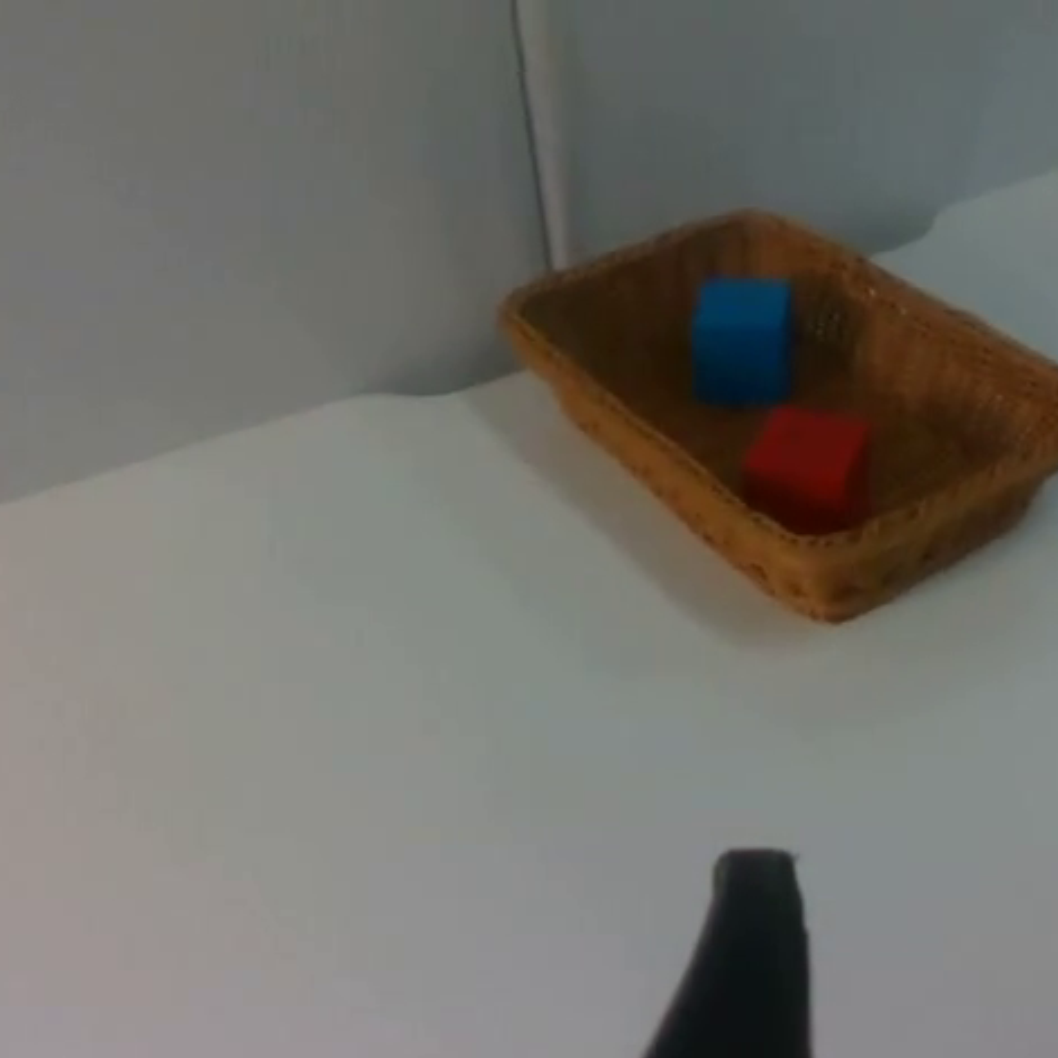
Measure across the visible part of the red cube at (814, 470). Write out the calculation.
Physical span: about 5.9 cm
Opposite edges: (744, 468), (868, 472)
Apparent span = sqrt((868 - 744)^2 + (472 - 468)^2) = 124 px
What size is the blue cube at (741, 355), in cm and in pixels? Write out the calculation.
Physical span: about 6.8 cm
Opposite edges: (741, 279), (741, 405)
Apparent span = 405 - 279 = 126 px
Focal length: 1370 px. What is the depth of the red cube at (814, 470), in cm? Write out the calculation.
Depth = focal length * physical span / apparent span = 1370 * 5.9 / 124 = 65.2 cm
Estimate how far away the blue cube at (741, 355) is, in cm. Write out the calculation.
Depth = focal length * physical span / apparent span = 1370 * 6.8 / 126 = 73.9 cm
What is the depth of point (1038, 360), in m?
0.67
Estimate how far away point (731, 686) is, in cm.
60.8
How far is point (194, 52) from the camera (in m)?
0.66
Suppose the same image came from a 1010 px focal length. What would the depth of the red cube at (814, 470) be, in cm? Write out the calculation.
Depth = focal length * physical span / apparent span = 1010 * 5.9 / 124 = 48.1 cm
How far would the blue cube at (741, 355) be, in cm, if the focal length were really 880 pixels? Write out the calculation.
Depth = focal length * physical span / apparent span = 880 * 6.8 / 126 = 47.5 cm
